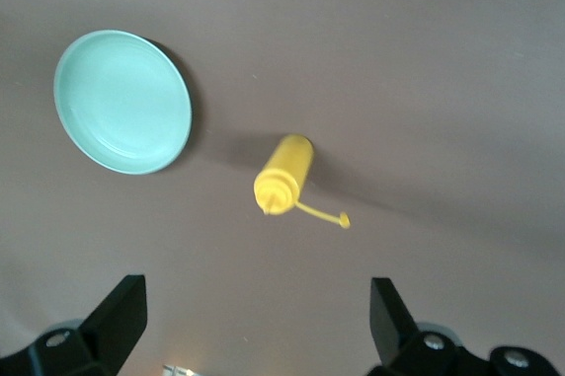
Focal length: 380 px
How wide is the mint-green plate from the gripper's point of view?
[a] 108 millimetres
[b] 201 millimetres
b
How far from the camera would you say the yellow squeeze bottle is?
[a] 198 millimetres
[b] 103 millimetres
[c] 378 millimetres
c
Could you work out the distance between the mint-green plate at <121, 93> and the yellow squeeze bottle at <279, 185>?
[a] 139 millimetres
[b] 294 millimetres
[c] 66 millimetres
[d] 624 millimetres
b
